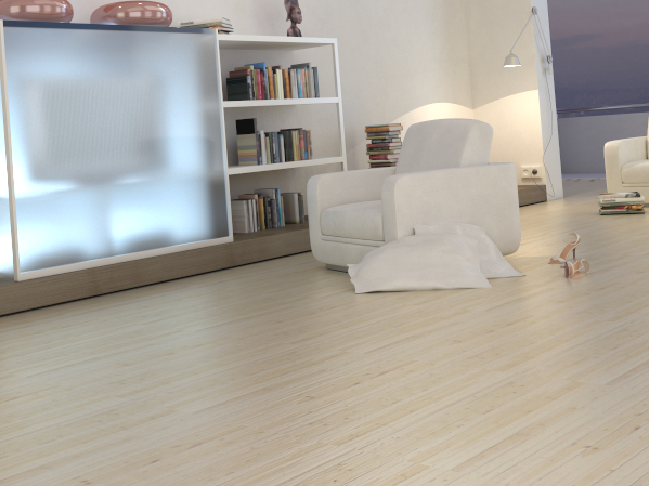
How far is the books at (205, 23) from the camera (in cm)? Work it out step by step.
Opposite edges: (179, 22), (232, 26)
True size ≈ 37.7 cm
Size in the image = √((232 − 179)² + (26 − 22)²) = 53 px
Focal length ≈ 960 px
Distance = focal length × true size ÷ size in the image = 960 × 37.7 ÷ 53 = 682.9 cm
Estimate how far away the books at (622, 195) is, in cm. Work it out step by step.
Opposite edges: (599, 197), (640, 194)
True size ≈ 33.1 cm
Size in the image = √((640 − 599)² + (197 − 194)²) = 41 px
Distance = focal length × true size ÷ size in the image = 960 × 33.1 ÷ 41 = 775.0 cm
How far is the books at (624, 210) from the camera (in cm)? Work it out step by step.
Opposite edges: (599, 211), (644, 209)
True size ≈ 36.6 cm
Size in the image = √((644 − 599)² + (211 − 209)²) = 45 px
Distance = focal length × true size ÷ size in the image = 960 × 36.6 ÷ 45 = 780.8 cm
